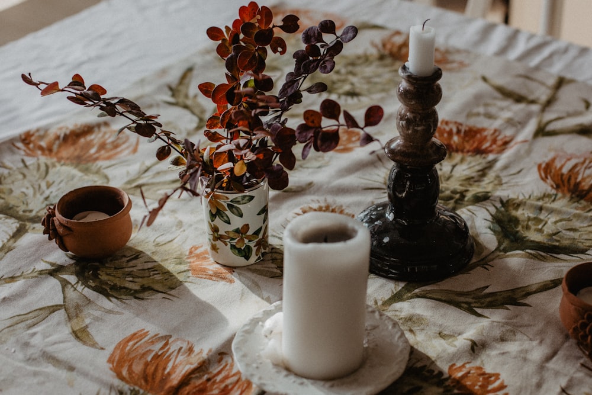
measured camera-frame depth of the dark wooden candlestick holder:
37.8 in.
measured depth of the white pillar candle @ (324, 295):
31.1 in.
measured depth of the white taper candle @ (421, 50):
35.5 in.
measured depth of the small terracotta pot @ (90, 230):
37.7 in.
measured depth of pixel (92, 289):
37.6 in.
